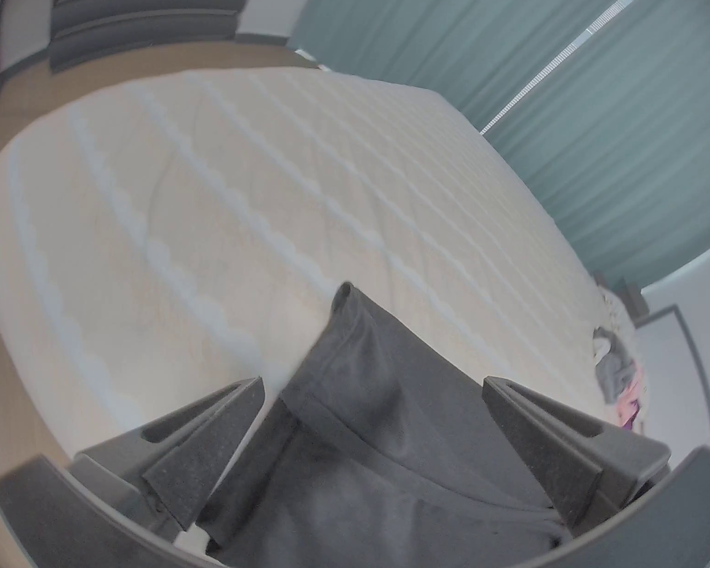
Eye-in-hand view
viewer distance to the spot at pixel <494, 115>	1.064 m
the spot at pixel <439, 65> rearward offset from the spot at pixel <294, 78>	0.715 m
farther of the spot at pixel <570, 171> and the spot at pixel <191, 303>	the spot at pixel <570, 171>
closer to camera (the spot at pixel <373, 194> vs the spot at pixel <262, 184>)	the spot at pixel <262, 184>
